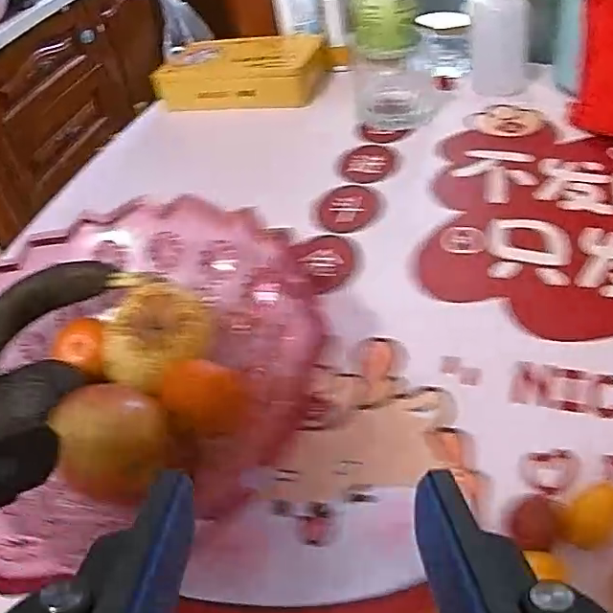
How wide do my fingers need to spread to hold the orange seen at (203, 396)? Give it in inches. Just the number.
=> 1.8
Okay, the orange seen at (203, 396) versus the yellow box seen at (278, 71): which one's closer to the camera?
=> orange
